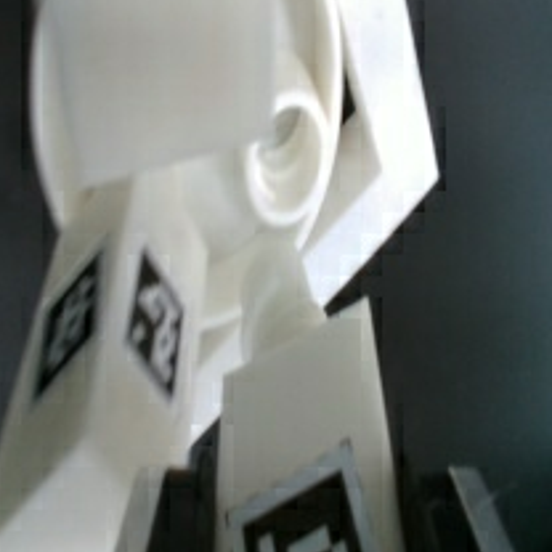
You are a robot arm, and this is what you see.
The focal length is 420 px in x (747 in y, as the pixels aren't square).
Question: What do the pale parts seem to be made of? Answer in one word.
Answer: Plastic

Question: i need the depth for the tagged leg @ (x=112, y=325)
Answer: approx. 10.9 cm

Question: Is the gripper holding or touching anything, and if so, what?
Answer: A white block-like part with a black-and-white tag

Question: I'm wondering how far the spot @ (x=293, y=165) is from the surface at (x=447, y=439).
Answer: approx. 19.6 cm

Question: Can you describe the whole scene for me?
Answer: Several smooth white parts are crowded together in a close, slightly blurry view, including boxy pieces with square black-and-white markers and a rounded piece with a spiral-looking opening. Dark gripper parts show along the bottom edge. The background is a plain dark grey.

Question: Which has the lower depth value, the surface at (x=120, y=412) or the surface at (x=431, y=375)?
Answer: the surface at (x=120, y=412)

